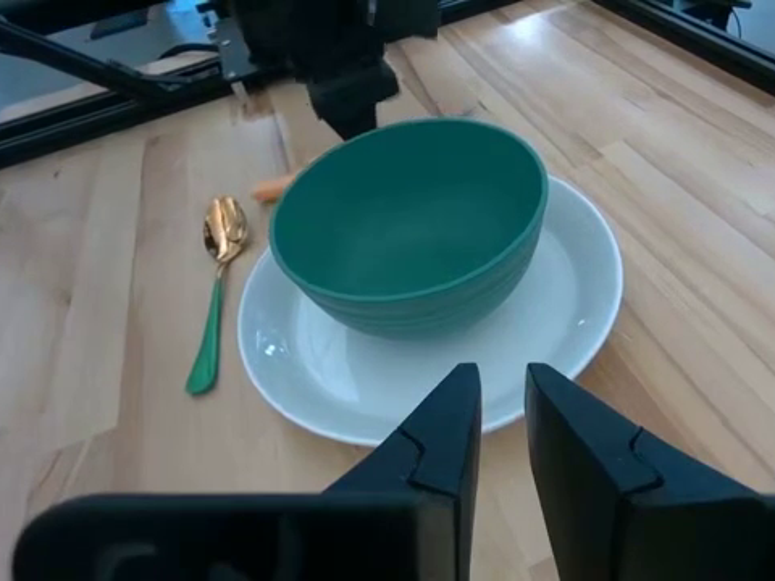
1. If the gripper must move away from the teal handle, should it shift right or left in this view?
right
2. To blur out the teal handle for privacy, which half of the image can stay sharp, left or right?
right
